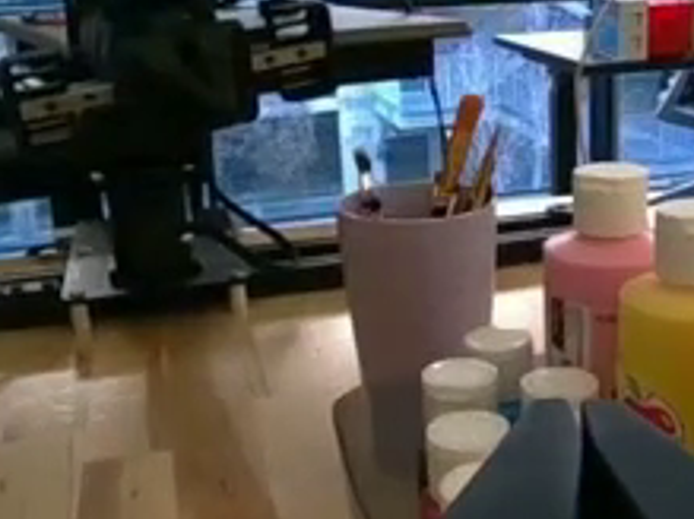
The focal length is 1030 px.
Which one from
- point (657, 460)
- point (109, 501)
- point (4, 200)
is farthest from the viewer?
point (4, 200)

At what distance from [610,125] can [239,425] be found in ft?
10.255

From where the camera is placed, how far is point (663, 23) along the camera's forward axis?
2.344 m

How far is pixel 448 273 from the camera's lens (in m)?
0.463

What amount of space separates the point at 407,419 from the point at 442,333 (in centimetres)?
7.8

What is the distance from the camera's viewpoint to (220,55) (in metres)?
0.554

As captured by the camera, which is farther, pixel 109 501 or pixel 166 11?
pixel 166 11

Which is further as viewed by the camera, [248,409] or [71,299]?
[71,299]

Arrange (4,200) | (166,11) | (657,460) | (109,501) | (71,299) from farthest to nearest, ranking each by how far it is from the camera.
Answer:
(4,200) → (71,299) → (166,11) → (109,501) → (657,460)

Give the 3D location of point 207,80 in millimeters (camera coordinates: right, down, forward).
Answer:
(-69, -92, 543)

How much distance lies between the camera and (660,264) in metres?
0.308

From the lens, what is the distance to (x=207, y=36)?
1.833 feet

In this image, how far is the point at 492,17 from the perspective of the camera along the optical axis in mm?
3701

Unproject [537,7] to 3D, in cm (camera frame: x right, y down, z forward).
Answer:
(70.5, -92.7, 372.7)

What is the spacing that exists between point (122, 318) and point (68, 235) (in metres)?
0.192

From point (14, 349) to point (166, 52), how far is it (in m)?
0.254

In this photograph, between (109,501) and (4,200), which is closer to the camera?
(109,501)

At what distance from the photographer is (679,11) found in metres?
2.356

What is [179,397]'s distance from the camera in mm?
609

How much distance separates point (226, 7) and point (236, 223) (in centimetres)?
25.8

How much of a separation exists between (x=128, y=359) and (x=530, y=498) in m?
0.609

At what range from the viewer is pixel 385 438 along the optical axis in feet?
1.313

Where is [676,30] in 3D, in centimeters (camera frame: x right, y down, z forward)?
(78.5, -54.7, 236.4)
